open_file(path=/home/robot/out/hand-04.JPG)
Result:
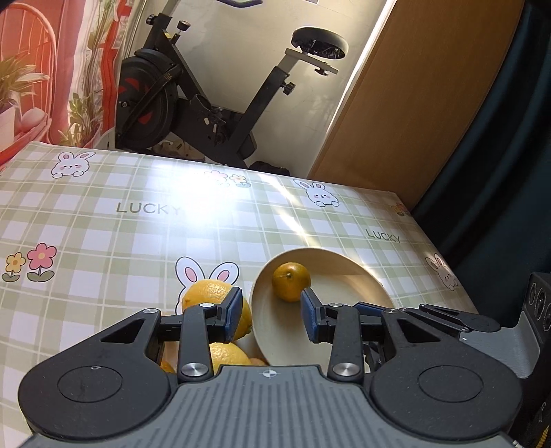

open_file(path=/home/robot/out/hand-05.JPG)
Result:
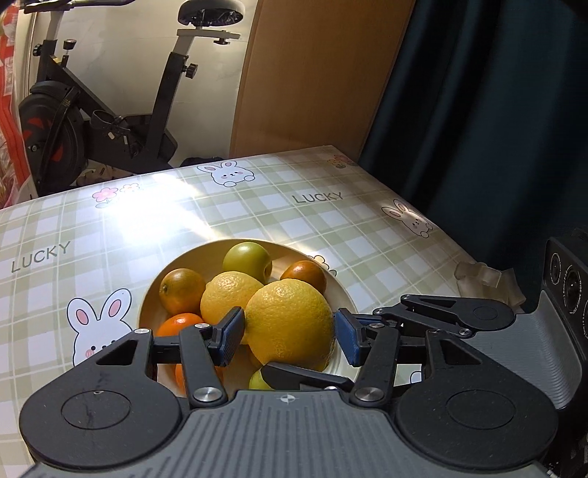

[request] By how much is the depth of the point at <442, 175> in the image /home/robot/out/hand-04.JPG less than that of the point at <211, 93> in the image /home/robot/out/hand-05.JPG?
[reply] 21.4 in.
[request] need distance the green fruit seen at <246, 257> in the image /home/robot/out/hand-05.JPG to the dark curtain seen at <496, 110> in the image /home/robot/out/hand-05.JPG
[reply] 18.6 in.
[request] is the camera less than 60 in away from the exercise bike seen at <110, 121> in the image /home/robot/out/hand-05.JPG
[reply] Yes.
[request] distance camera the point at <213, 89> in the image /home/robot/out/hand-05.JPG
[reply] 43.1 in.
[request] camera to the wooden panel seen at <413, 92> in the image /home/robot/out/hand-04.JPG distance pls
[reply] 18.5 in.
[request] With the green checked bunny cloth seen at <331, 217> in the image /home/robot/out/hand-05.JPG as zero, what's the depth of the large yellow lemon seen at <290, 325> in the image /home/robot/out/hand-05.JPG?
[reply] -9.8 in.
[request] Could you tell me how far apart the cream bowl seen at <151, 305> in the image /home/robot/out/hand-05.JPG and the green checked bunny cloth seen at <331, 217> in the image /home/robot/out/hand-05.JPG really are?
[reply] 10.6 in.
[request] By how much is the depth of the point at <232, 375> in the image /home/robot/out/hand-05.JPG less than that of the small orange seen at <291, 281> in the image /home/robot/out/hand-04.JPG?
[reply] 2.5 in.
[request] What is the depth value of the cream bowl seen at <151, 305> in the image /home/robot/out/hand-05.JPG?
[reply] 8.2 in.
